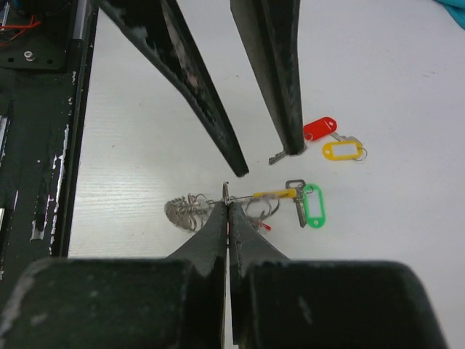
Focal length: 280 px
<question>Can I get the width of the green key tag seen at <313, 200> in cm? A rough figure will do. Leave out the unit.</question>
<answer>2</answer>
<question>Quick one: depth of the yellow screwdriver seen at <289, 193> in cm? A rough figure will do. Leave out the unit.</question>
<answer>31</answer>
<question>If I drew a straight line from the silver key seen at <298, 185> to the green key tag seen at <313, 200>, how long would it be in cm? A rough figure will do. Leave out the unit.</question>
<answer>2</answer>
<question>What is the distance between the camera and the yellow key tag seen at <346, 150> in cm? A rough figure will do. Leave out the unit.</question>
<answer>34</answer>
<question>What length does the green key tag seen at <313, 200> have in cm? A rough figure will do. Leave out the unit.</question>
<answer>5</answer>
